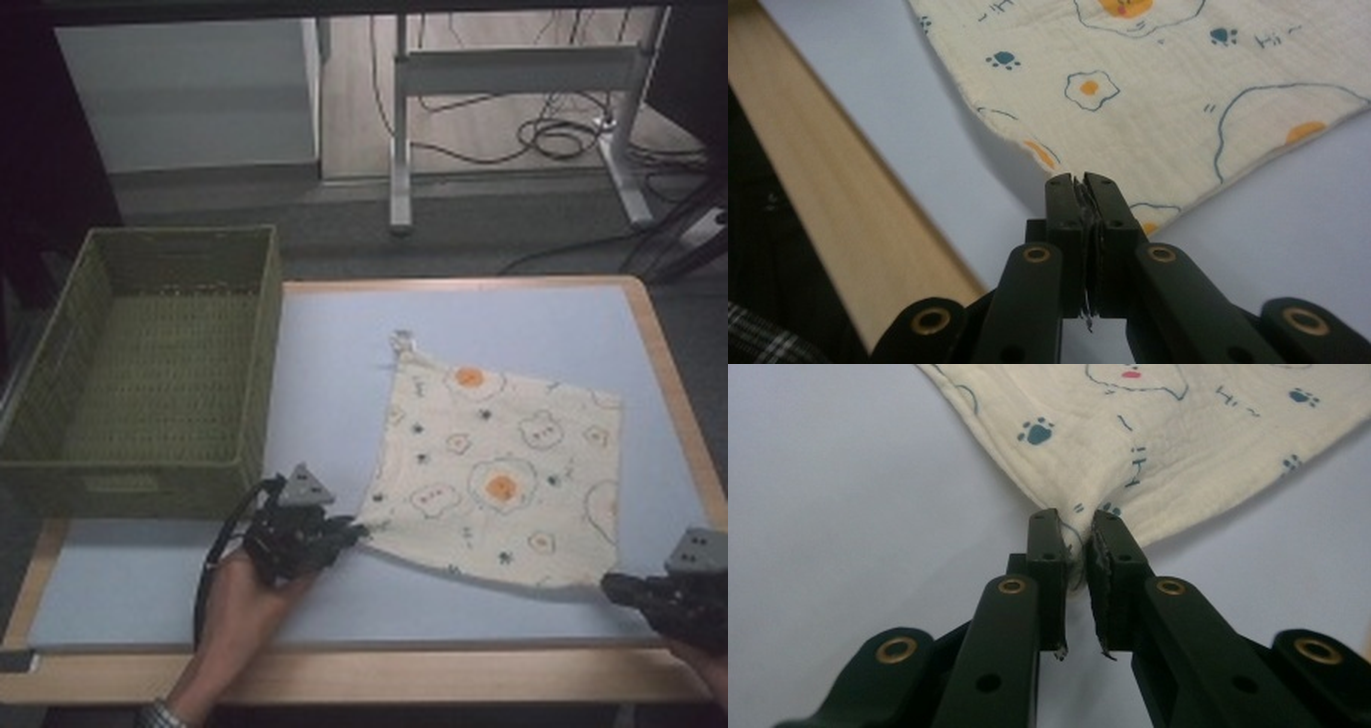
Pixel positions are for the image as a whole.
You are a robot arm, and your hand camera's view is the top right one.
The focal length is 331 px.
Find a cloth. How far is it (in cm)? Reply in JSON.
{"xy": [1151, 91], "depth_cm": 17.8}
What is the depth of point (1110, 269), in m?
0.076
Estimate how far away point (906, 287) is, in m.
0.146
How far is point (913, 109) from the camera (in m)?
0.189
